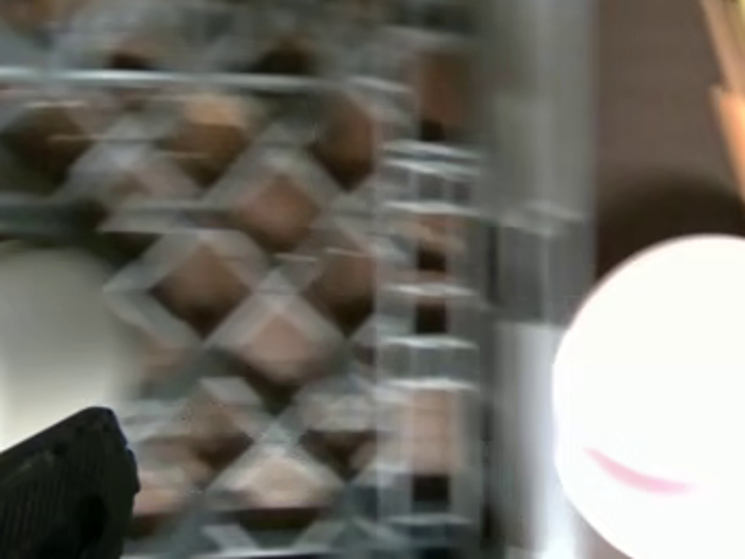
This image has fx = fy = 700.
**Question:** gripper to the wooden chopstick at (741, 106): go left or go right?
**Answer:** Right

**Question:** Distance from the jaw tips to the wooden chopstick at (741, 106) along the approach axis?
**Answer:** 214 millimeters

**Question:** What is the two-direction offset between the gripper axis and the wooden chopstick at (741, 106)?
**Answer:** 125 millimeters to the right and 21 millimeters down

